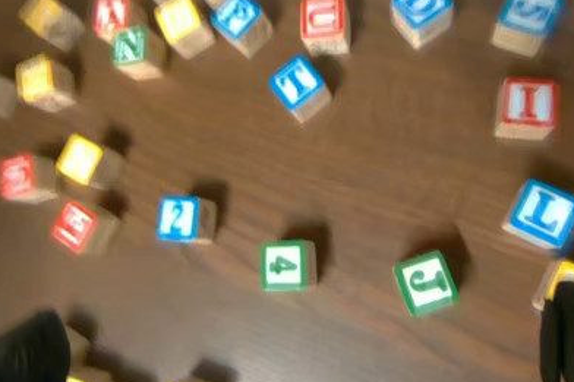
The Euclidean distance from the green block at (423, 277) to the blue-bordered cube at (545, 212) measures 8 cm.
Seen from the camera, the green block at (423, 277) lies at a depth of 28 cm.
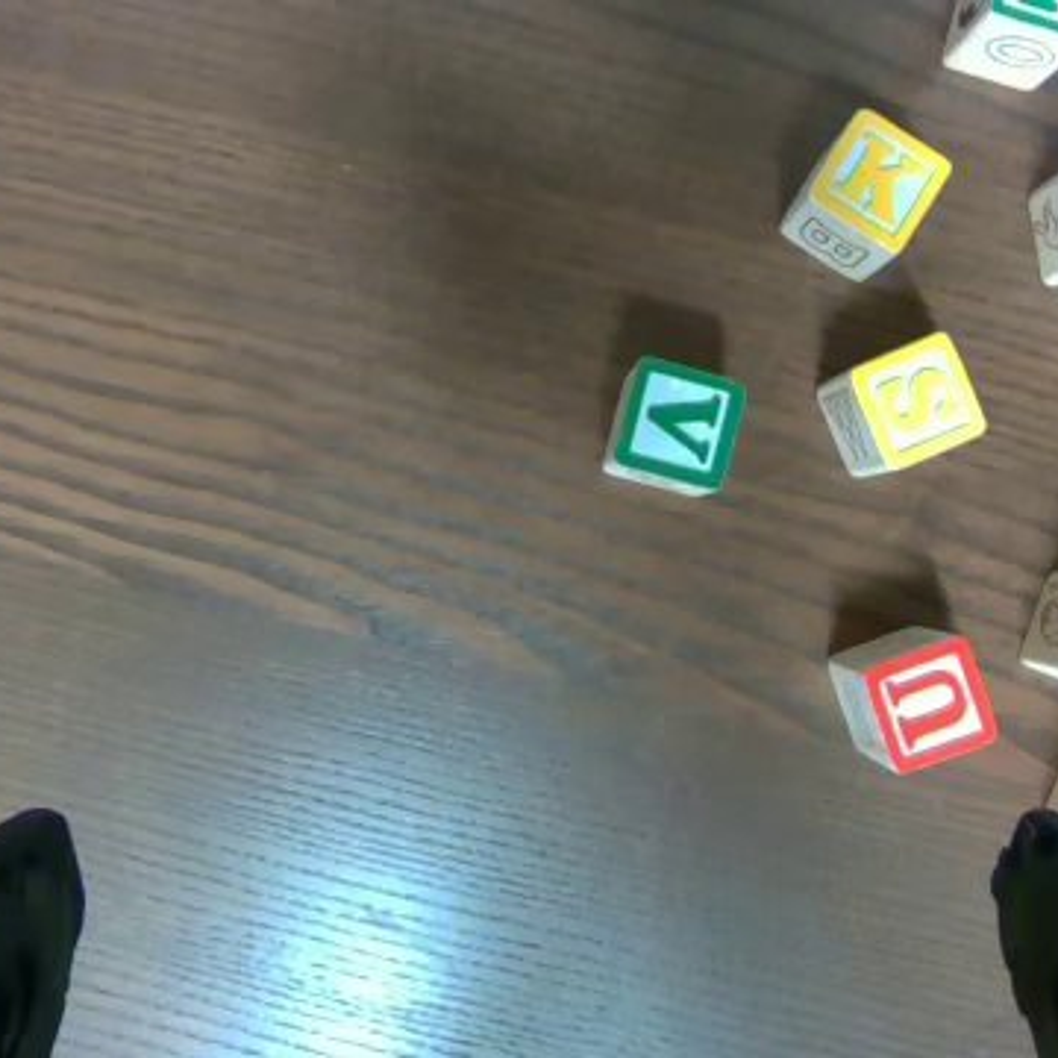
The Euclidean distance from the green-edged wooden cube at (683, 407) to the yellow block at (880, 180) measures 8 cm.
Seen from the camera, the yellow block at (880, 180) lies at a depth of 26 cm.
